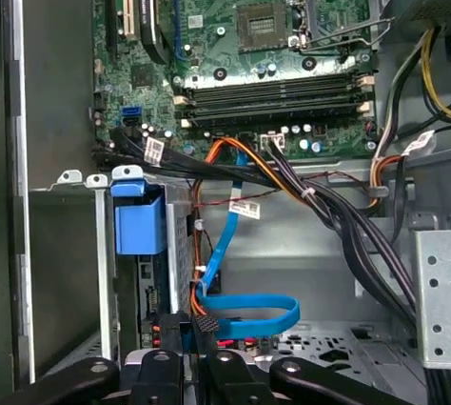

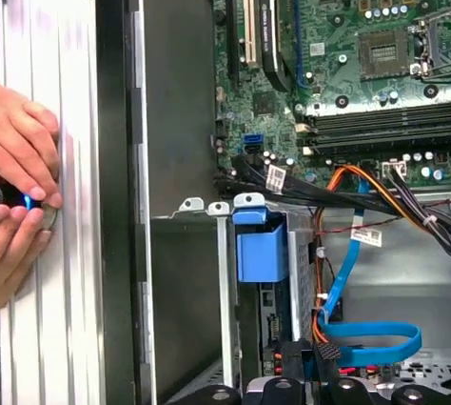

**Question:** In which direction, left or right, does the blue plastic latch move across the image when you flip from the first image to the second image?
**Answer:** right

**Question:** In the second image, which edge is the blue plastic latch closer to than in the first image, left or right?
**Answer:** right

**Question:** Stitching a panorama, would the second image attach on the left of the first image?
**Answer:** yes

